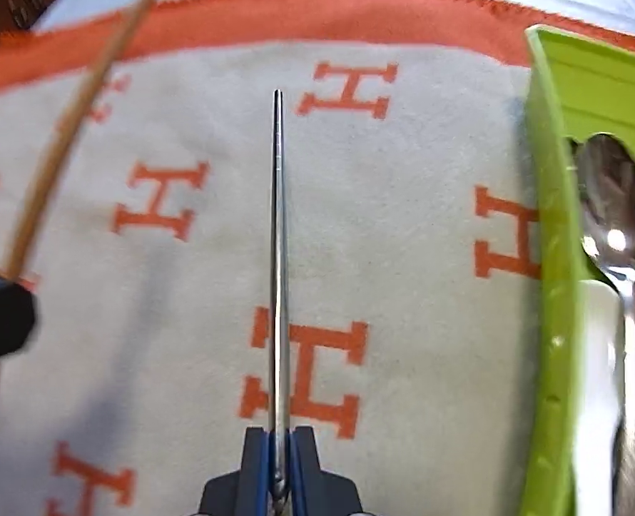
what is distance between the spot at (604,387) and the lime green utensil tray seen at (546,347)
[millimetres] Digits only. 27
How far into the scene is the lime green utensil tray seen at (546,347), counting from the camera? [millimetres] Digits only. 139
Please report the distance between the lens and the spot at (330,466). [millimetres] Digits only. 138
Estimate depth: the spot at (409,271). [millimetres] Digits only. 166
